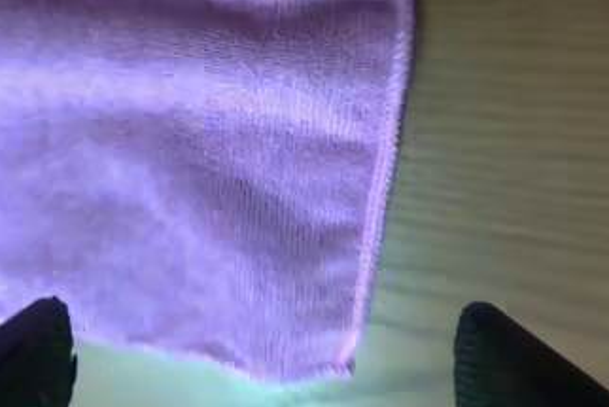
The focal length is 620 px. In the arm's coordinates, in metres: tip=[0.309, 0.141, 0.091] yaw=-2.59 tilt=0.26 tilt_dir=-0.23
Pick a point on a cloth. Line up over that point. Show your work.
Cloth: at (34, 0)
Spot straight below the gripper: (321, 154)
Gap right in the picture ≈ -0.096 m
Gap up in the picture ≈ 0.047 m
Picture right, in the arm's axes = (cos(yaw), sin(yaw)) = (cos(-2.59), sin(-2.59)) = (-0.852, -0.524)
Picture up, in the arm's axes = (-sin(yaw), cos(yaw)) = (0.524, -0.852)
Move = gap right × picture right + gap up × picture up = -0.096 × (-0.852, -0.524) + 0.047 × (0.524, -0.852) = (0.106, 0.010) m
Goal = tip + move = (0.309, 0.141) + (0.106, 0.010) = (0.415, 0.151) m
Distance to move = √(0.106² + 0.010²) = 0.106 m
Lined up before moving (within 0.02 m)? 0.106 ≥ 0.02, so no
